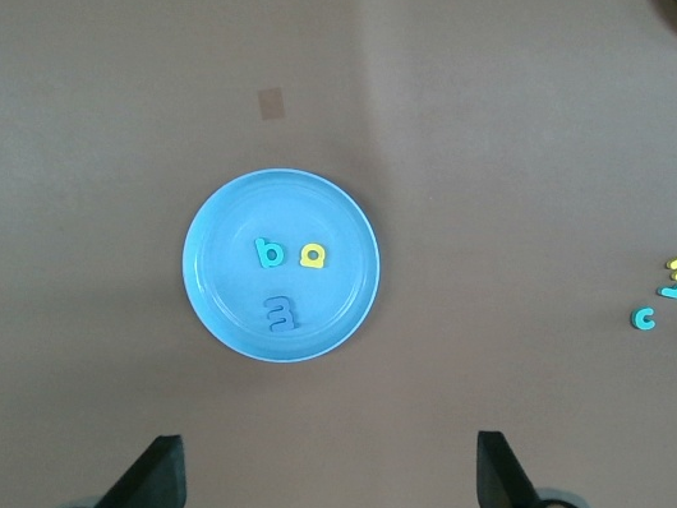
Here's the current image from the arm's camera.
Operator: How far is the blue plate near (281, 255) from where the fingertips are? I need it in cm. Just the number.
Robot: 36.2
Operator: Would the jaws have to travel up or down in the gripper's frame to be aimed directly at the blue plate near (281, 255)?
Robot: up
